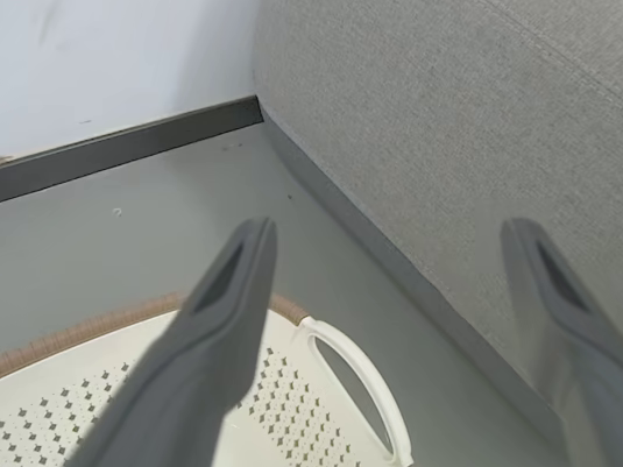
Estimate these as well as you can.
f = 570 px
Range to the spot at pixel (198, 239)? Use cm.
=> Its depth is about 59.8 centimeters.
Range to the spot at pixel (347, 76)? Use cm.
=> Its depth is about 44.8 centimeters.
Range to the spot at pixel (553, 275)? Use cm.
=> Its depth is about 8.4 centimeters.
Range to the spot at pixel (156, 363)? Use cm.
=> Its depth is about 7.9 centimeters.
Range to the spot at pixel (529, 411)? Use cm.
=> Its depth is about 47.7 centimeters.
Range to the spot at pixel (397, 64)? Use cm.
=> Its depth is about 40.2 centimeters.
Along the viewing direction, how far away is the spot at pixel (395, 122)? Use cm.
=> 42.2 centimeters, roughly.
